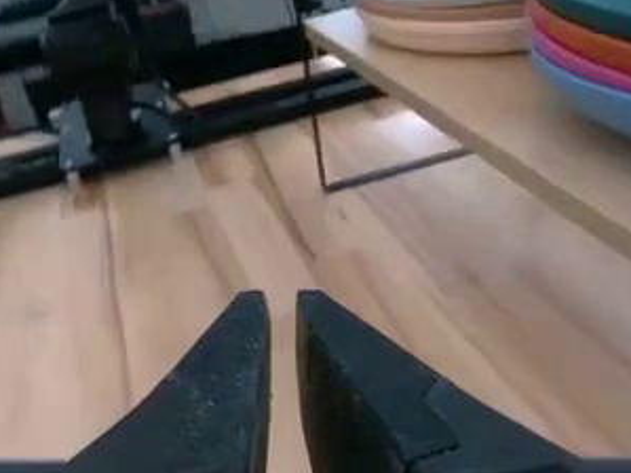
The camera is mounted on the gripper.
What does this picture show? A gripper's dark fingers point over a light wood-grain surface, with a raised wooden shelf holding stacked colorful dishes on the right and dark equipment in the background.
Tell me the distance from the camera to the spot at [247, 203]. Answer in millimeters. Roughly 593 mm from the viewpoint.
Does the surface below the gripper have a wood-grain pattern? Yes, it does
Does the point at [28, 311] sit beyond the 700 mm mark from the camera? No.
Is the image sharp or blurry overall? Somewhat blurry
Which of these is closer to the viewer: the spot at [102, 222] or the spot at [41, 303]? Looks like the spot at [41, 303].
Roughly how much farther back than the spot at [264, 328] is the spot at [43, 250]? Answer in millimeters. Around 478 mm, I think.
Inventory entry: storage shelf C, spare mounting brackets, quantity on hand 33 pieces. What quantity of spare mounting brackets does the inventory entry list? 33 pieces
